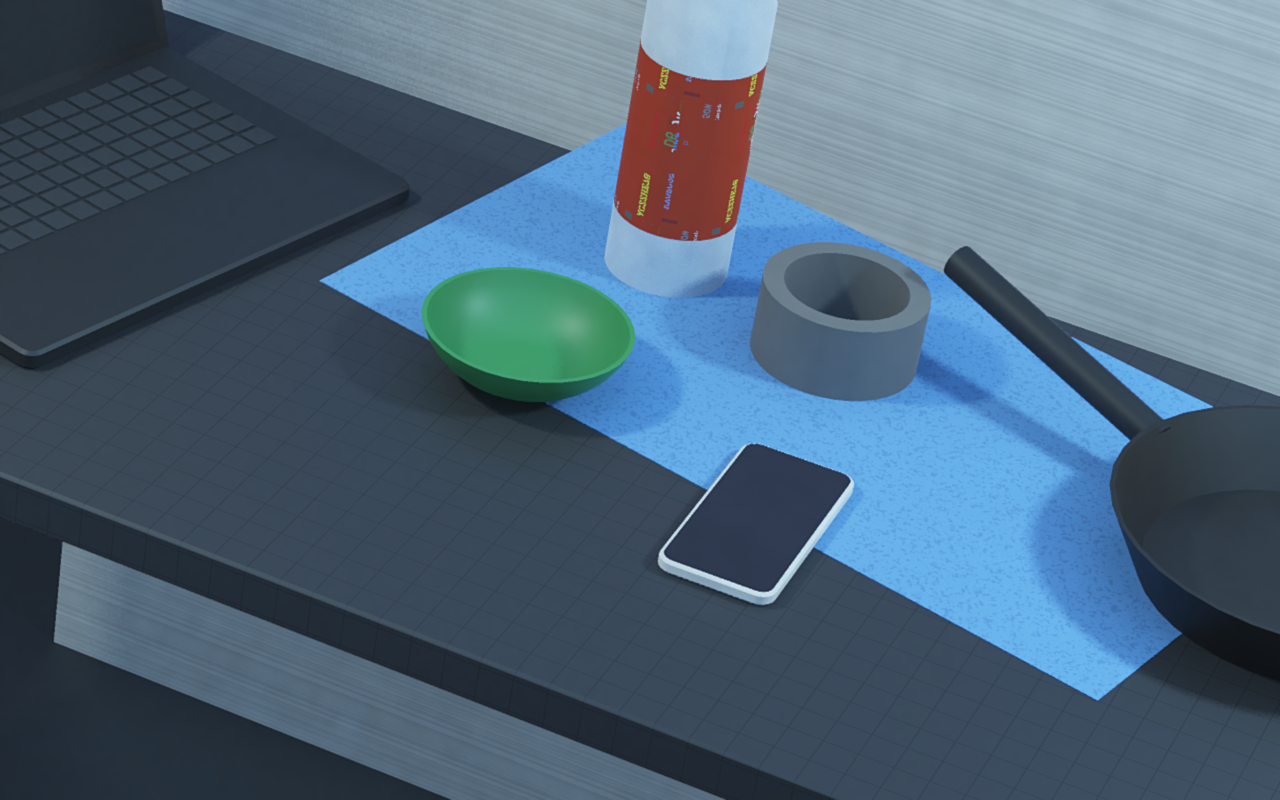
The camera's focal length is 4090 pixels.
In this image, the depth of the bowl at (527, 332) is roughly 2.40 m.
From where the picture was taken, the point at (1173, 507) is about 2.35 m away.
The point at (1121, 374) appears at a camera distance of 2.47 m.
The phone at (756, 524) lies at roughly 2.26 m from the camera.
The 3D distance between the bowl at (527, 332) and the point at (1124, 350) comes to 0.38 m.
